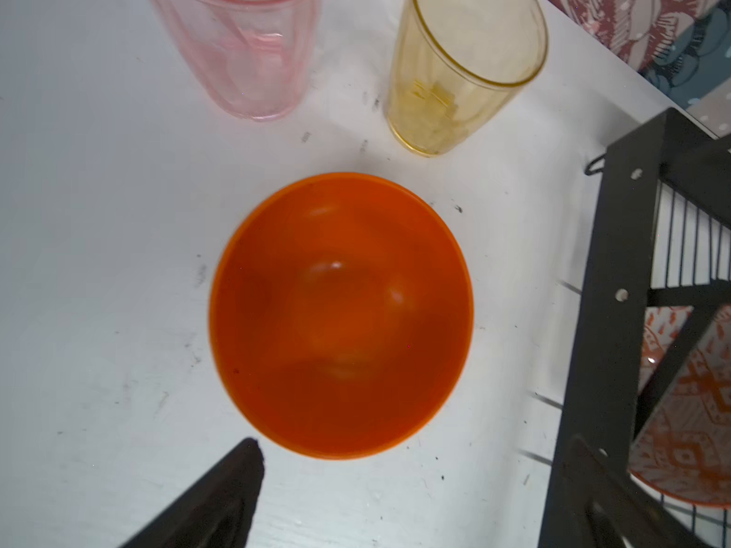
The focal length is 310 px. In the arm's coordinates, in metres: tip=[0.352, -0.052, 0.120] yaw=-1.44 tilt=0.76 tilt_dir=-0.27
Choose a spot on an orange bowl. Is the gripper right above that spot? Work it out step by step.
Orange bowl: pixel (340, 305)
Where the gripper would land: (368, 418)
Offset right in the picture: about -0.010 m
Offset up in the picture: about 0.052 m
Picture right, in the arm's axes = (cos(yaw), sin(yaw)) = (cos(-1.44), sin(-1.44)) = (0.130, -0.991)
Picture up, in the arm's axes = (-sin(yaw), cos(yaw)) = (0.991, 0.130)
Move = offset right * picture right + offset up * picture up = -0.010 * (0.130, -0.991) + 0.052 * (0.991, 0.130) = (0.050, 0.017) m
Goal = tip + move = (0.352, -0.052) + (0.050, 0.017) = (0.402, -0.035) m
Length of the move = sqrt(0.050^2 + 0.017^2) = 0.053 m
Lined up (within 0.02 m)? 0.053 >= 0.02, so no
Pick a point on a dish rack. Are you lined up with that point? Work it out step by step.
Dish rack: pixel (700, 239)
Where the gripper would land: (368, 418)
Offset right in the picture: about 0.334 m
Offset up in the picture: about 0.123 m
Picture right, in the arm's axes = (cos(yaw), sin(yaw)) = (cos(-1.44), sin(-1.44)) = (0.130, -0.991)
Picture up, in the arm's axes = (-sin(yaw), cos(yaw)) = (0.991, 0.130)
Move = offset right * picture right + offset up * picture up = 0.334 * (0.130, -0.991) + 0.123 * (0.991, 0.130) = (0.165, -0.315) m
Goal = tip + move = (0.352, -0.052) + (0.165, -0.315) = (0.517, -0.367) m
Length of the move = sqrt(0.165^2 + (-0.315)^2) = 0.356 m
Lined up (within 0.02 m)? 0.356 >= 0.02, so no
